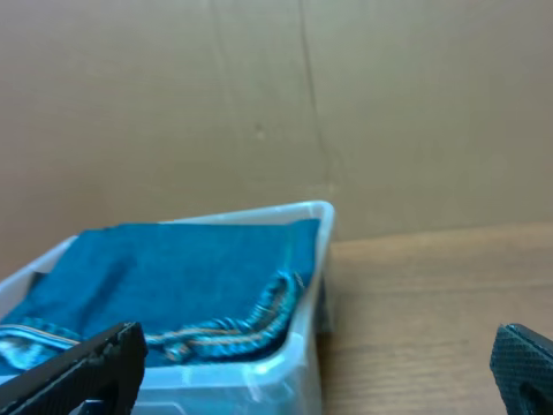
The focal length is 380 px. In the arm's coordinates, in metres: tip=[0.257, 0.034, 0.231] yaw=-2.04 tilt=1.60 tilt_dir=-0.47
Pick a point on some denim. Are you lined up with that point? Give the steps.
Denim: at (207, 281)
Where the gripper would land if lowered vertically: below the picture
Error right in the picture ≈ -0.145 m
Error up in the picture ≈ 0.252 m
Picture right, in the arm's axes = (cos(yaw), sin(yaw)) = (cos(-2.04), sin(-2.04)) = (-0.452, -0.892)
Picture up, in the arm's axes = (-sin(yaw), cos(yaw)) = (0.892, -0.452)
Move = error right × picture right + error up × picture up = -0.145 × (-0.452, -0.892) + 0.252 × (0.892, -0.452) = (0.290, 0.015) m
Goal = tip + move = (0.257, 0.034) + (0.290, 0.015) = (0.547, 0.049) m
Length of the move = √(0.290² + 0.015²) = 0.290 m
Lined up (within 0.02 m)? 0.290 ≥ 0.02, so no
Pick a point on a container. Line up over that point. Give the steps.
Container: at (271, 385)
Where the gripper would land if lowered vertically: below the picture
Error right in the picture ≈ -0.055 m
Error up in the picture ≈ 0.100 m
Picture right, in the arm's axes = (cos(yaw), sin(yaw)) = (cos(-2.04), sin(-2.04)) = (-0.452, -0.892)
Picture up, in the arm's axes = (-sin(yaw), cos(yaw)) = (0.892, -0.452)
Move = error right × picture right + error up × picture up = -0.055 × (-0.452, -0.892) + 0.100 × (0.892, -0.452) = (0.114, 0.004) m
Goal = tip + move = (0.257, 0.034) + (0.114, 0.004) = (0.371, 0.038) m
Length of the move = √(0.114² + 0.004²) = 0.114 m
Already lined up (within 0.02 m)? 0.114 ≥ 0.02, so no
